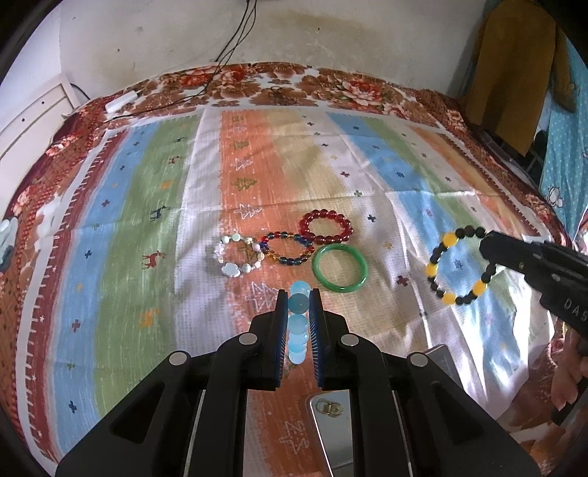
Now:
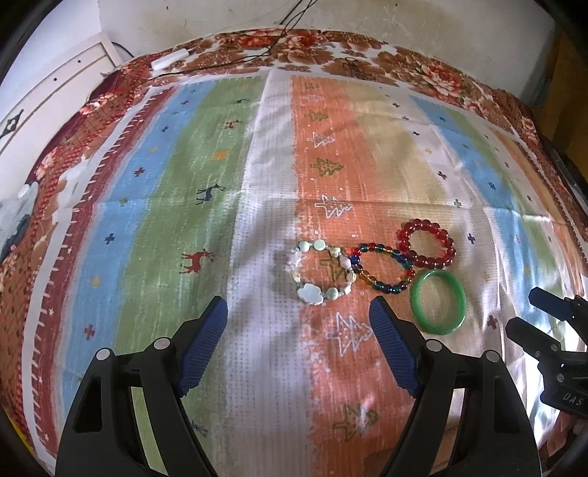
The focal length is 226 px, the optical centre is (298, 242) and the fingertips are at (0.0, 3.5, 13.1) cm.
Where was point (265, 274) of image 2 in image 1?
[200, 262]
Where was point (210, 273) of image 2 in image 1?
[163, 266]
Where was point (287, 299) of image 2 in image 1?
[215, 276]
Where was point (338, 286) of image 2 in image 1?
[251, 263]
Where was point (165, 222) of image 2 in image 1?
[129, 237]
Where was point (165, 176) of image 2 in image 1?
[126, 205]
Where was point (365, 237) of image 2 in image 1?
[272, 229]
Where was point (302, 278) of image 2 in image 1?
[225, 260]
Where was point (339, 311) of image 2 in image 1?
[253, 280]
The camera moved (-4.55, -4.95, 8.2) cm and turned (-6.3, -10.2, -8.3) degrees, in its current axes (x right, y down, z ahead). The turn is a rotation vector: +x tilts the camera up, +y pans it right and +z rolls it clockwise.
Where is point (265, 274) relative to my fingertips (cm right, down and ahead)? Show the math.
Match in image 1: (200, 262)
Lens distortion: small
With the camera's turn undone = (200, 262) rotated by (6.3, 10.2, 8.3) degrees = (245, 226)
Shift in y = 226 - 274 = -48 px
Pixels from centre = 226 - 242 = -16 px
Depth = (focal length * move down - pixels from centre * move ahead) / shift = (226 * (-4.95) - (-16) * 8.2) / (-48) = (-1118.7 - (-131.2)) / (-48) = -987.5 / (-48) = 20.6 cm
Right of the camera = (x - centre x) * depth / focal length = (265 - 298) * 20.6 / 226 = -3.0 cm
Down from the camera = (y - centre y) * depth / focal length = (274 - 242) * 20.6 / 226 = 2.9 cm
Offset = (right, down, depth) - fingertips = (-3.0, 2.9, 20.6) - (0.0, 3.5, 13.1) = (-3.0, -0.6, 7.5) cm
Between the fingers? no
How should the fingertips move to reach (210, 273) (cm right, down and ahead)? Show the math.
Match in image 1: (163, 266)
Lens distortion: large, but it has little effect on this depth
With the camera's turn undone = (163, 266) rotated by (6.3, 10.2, 8.3) degrees = (213, 225)
Shift in y = 225 - 273 = -48 px
Pixels from centre = 225 - 242 = -17 px
Depth = (focal length * move down - pixels from centre * move ahead) / shift = (226 * (-4.95) - (-17) * 8.2) / (-48) = (-1118.7 - (-139.4)) / (-48) = -979.3 / (-48) = 20.4 cm
Right of the camera: about -8.4 cm
Down from the camera: about 3.0 cm
Offset = (right, down, depth) - fingertips = (-8.4, 3.0, 20.4) - (0.0, 3.5, 13.1) = (-8.4, -0.5, 7.3) cm
Between the fingers? no
